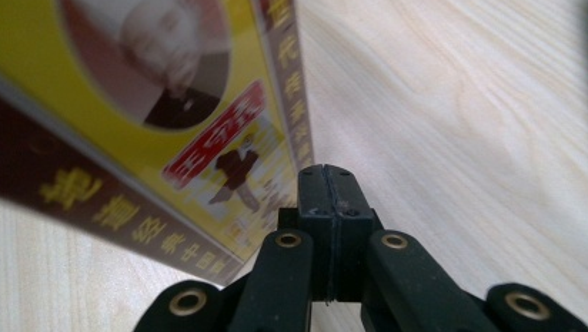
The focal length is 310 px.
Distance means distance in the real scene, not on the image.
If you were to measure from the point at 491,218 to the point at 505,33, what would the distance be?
0.108m

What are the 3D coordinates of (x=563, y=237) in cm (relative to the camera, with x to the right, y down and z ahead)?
(10.1, 2.7, 11.6)

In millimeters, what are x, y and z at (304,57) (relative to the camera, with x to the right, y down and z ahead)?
(6, -60, 172)

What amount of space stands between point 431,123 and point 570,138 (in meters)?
0.057

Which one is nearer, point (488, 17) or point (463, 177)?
point (463, 177)

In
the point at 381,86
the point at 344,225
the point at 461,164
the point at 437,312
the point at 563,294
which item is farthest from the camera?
the point at 381,86

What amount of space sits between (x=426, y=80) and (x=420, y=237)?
3.20 inches

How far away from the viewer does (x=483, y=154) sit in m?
0.135

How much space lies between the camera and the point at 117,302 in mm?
121

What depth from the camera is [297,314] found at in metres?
0.047

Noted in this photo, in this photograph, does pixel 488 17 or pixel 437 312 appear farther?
pixel 488 17

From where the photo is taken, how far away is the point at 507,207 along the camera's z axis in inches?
4.86

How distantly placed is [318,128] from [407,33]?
0.264 feet

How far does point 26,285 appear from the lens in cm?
12.8

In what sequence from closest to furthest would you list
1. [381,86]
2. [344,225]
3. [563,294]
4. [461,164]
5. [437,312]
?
[437,312]
[344,225]
[563,294]
[461,164]
[381,86]

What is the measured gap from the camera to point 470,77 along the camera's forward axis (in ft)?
0.508

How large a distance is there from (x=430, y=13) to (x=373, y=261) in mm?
170

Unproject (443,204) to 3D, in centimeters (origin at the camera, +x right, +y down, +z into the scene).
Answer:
(6.1, 1.6, 12.6)

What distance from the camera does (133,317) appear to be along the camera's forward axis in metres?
0.118

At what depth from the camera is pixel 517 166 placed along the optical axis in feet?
0.429

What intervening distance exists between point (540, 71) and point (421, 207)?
0.318ft

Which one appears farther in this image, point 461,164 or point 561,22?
point 561,22

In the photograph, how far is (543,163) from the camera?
0.130 metres
